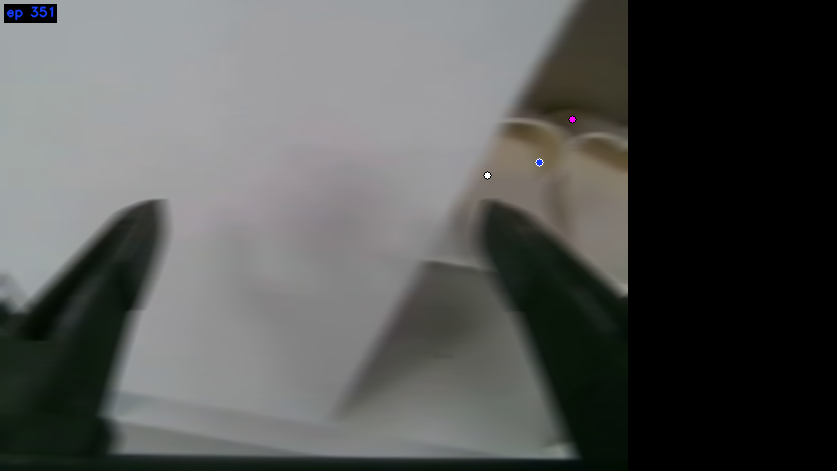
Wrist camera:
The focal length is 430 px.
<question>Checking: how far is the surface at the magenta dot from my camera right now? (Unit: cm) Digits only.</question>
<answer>37.3</answer>
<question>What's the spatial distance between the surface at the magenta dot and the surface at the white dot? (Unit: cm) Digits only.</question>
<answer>10.2</answer>
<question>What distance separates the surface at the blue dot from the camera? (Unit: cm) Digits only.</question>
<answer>34.6</answer>
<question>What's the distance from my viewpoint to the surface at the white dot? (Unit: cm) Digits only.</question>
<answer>34.4</answer>
